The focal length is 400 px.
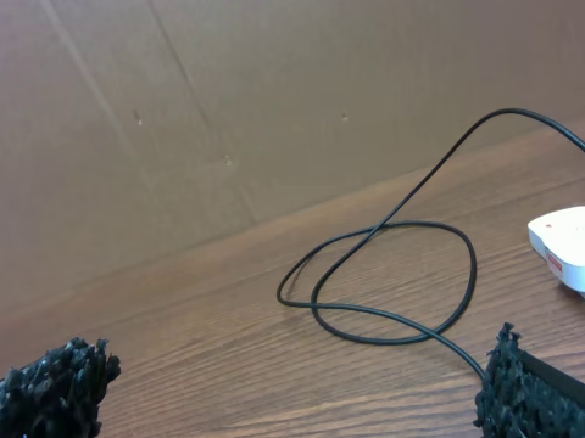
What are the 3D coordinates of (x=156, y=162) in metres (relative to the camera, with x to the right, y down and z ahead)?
(-0.215, -0.090, 0.629)

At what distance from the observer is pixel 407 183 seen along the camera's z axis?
0.57 m

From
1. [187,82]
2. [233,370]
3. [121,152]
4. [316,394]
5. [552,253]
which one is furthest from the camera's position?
[121,152]

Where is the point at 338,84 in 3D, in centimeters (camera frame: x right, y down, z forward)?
(6.5, -19.0, 55.7)

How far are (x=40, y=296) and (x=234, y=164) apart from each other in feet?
1.58

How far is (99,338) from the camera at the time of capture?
533mm

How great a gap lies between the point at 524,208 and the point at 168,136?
491 mm

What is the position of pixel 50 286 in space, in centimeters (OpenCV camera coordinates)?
(-46.0, 12.8, 75.4)

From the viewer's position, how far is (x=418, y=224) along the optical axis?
0.46 meters

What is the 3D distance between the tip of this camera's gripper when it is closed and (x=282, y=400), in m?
0.25

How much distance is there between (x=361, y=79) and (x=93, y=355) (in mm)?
533

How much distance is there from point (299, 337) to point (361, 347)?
6.7 cm

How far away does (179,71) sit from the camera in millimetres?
566

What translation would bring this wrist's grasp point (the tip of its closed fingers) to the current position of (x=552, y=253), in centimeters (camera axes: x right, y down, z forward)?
(18.7, -0.9, 18.7)

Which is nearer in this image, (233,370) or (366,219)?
(233,370)

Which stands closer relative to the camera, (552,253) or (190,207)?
(552,253)

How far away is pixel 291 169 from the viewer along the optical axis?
2.024 ft

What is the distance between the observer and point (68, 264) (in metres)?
0.73

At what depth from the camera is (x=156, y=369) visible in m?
0.42

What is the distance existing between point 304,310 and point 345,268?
0.07 meters

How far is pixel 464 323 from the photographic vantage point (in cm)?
31.4

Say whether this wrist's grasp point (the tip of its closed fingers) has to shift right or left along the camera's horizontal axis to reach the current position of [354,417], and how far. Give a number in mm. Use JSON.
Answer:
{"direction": "right", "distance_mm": 43}

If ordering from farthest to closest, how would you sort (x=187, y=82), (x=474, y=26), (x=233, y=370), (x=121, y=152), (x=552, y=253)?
1. (x=121, y=152)
2. (x=187, y=82)
3. (x=474, y=26)
4. (x=233, y=370)
5. (x=552, y=253)

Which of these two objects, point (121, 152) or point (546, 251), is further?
point (121, 152)

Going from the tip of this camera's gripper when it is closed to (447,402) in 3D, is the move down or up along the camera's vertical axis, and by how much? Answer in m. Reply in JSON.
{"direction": "down", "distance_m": 0.089}

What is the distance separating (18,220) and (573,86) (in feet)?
2.96

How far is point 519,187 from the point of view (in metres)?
0.45
